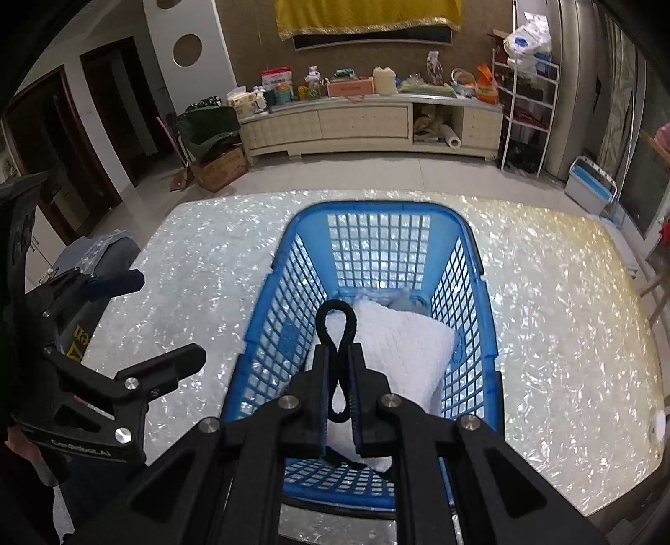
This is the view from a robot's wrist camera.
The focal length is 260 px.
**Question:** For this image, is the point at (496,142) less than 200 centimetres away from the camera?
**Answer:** yes

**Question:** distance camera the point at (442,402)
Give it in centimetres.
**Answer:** That's 21.2 centimetres.

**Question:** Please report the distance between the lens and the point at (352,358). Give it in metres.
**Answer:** The depth is 0.106 metres.

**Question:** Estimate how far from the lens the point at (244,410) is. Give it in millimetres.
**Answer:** It's 156 millimetres away.

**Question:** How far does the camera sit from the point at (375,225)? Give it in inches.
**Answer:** It's about 10.7 inches away.

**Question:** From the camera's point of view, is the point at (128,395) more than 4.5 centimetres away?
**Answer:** yes

